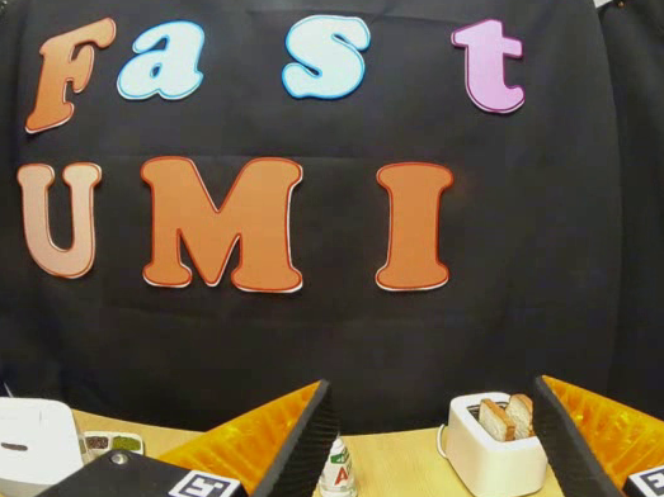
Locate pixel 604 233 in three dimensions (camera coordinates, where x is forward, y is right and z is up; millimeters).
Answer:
(872, 691, 27)

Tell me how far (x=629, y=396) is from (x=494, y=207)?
0.681 metres

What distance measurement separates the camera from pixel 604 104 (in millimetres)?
846

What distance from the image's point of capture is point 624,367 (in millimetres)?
815

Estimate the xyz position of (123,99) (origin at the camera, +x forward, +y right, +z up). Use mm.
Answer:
(826, -526, 372)

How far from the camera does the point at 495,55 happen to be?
2.747 feet

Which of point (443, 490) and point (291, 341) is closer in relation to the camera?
point (443, 490)

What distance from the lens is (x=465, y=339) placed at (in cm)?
88.3

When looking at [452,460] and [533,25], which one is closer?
[452,460]

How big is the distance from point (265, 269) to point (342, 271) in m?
0.162

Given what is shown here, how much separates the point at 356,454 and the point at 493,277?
54.6cm

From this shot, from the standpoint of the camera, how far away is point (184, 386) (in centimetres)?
88.4

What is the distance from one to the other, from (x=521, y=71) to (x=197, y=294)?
98.0 centimetres

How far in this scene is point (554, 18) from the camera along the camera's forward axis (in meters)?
0.840

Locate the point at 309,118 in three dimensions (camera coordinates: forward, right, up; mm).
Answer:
(839, -58, 313)

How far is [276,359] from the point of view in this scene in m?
0.879

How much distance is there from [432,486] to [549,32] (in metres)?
1.258

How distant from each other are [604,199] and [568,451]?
1012 millimetres

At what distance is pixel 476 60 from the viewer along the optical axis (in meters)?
0.837

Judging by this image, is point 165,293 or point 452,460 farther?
point 165,293

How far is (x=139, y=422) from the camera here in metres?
0.894
